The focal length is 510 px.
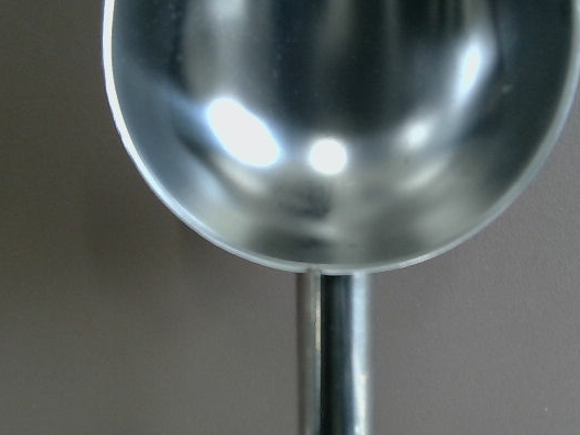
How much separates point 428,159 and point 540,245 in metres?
0.070

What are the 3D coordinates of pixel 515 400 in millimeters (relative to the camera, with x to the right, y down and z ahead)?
(83, 67, 186)

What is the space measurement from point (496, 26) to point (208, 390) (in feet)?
0.501

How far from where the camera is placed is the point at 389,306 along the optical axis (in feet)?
0.594

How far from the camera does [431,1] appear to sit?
0.444ft

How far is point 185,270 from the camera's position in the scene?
0.181 m

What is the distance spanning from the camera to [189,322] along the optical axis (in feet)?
0.604

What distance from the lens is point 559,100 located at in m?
0.126

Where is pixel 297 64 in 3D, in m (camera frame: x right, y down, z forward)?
(0.002, -0.042, 0.140)

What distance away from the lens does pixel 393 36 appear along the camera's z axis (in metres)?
0.138

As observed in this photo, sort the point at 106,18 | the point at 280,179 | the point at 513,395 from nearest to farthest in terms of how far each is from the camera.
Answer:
the point at 106,18, the point at 280,179, the point at 513,395

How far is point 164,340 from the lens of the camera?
7.31 inches

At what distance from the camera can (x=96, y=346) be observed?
187mm

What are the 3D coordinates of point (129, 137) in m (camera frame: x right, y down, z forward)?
(-0.036, -0.018, 0.113)

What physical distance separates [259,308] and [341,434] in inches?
3.36

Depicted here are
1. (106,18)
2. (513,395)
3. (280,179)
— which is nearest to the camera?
(106,18)

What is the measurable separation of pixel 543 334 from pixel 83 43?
0.189m

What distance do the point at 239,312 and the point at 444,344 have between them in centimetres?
7.5

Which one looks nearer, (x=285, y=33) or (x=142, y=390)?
(x=285, y=33)

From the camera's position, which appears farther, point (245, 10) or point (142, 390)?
point (142, 390)

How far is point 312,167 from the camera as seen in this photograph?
0.446 feet
